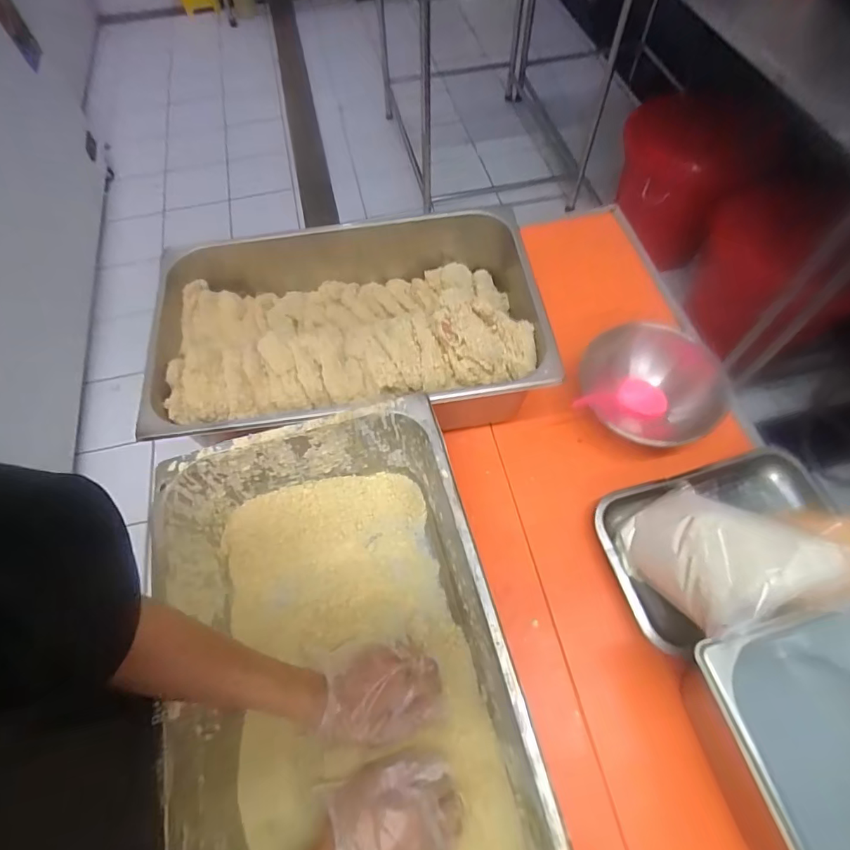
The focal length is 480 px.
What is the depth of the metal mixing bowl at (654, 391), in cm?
69.5
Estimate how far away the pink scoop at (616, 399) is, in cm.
71.2
